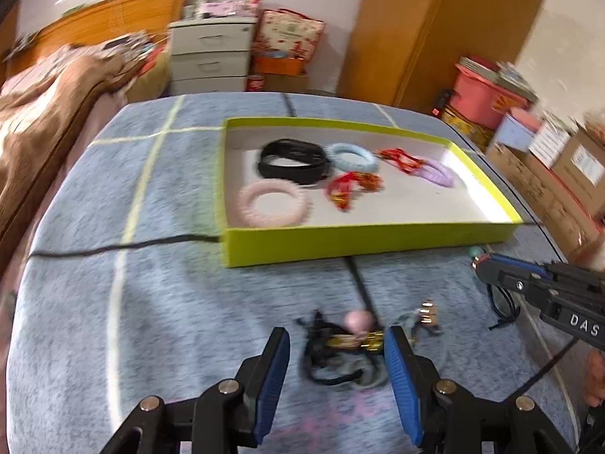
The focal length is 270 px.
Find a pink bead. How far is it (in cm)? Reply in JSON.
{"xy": [358, 321], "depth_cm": 15.2}
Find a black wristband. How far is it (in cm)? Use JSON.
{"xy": [306, 152], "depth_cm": 23.7}
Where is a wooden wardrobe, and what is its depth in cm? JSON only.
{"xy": [412, 37], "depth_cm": 78.4}
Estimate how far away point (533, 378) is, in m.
0.162
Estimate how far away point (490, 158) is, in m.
0.710
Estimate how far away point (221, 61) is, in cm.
92.3
